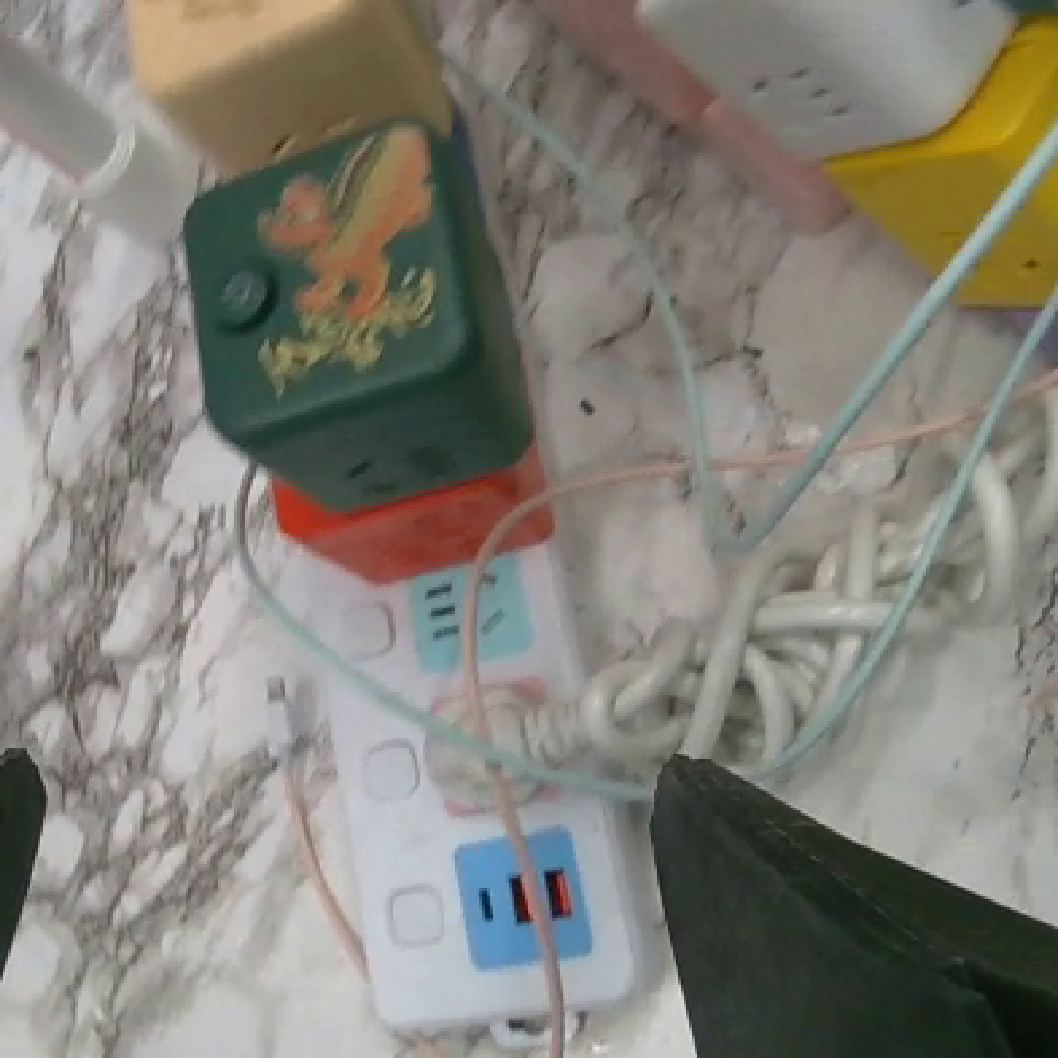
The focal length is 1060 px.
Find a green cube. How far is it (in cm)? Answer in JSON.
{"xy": [348, 289], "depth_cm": 19.6}
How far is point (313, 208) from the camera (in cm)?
20.1
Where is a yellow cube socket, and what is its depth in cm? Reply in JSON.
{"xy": [259, 76], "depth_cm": 21.9}
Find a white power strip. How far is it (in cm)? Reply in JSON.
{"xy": [838, 74], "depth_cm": 21.4}
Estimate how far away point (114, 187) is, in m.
0.354
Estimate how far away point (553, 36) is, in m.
0.351
